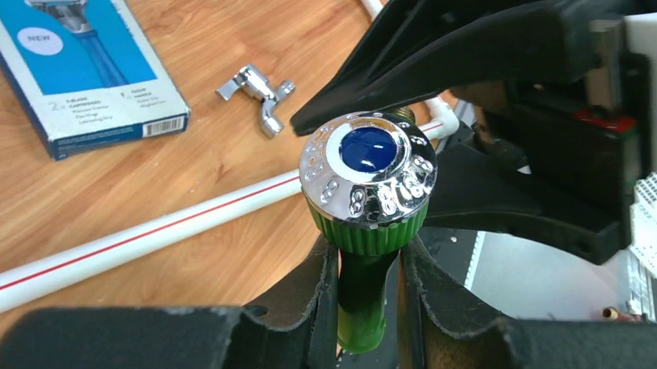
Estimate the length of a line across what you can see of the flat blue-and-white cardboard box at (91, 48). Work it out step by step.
Physical size ≈ 12.4 cm
Edges: (16, 91), (136, 23)
Size in pixels = √((136 - 16)² + (91 - 23)²) = 138 px
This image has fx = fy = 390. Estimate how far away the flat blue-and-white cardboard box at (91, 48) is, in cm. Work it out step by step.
Distance = focal length × physical size / size in pixels = 390 × 12.4 / 138 = 35.0 cm
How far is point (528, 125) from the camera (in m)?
0.156
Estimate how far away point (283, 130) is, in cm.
46.3
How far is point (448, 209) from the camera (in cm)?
18.1
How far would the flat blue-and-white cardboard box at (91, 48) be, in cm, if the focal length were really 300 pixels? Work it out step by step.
Distance = focal length × physical size / size in pixels = 300 × 12.4 / 138 = 27.0 cm
